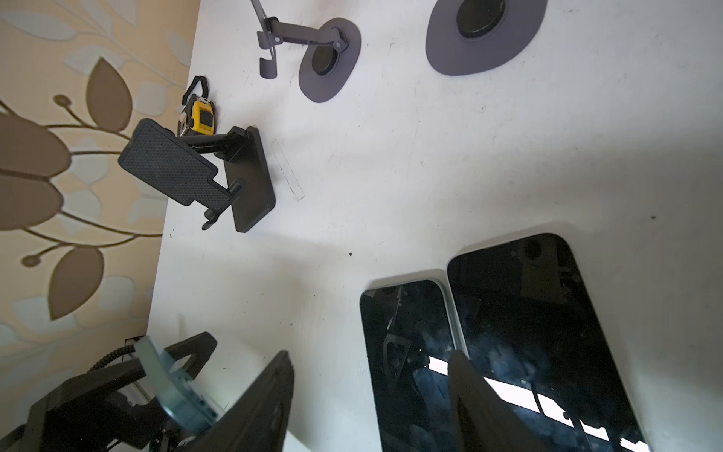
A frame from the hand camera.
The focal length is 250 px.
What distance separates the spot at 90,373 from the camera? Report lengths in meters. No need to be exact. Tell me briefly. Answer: The spot at 90,373 sits 0.16 m from the camera.
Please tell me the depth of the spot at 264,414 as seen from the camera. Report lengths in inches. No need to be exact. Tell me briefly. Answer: The distance between the lens and the spot at 264,414 is 3 in.
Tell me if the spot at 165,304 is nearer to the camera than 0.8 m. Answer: Yes.
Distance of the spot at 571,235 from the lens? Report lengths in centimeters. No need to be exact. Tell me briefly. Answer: The spot at 571,235 appears at a camera distance of 15 cm.
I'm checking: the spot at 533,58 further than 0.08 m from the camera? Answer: Yes.
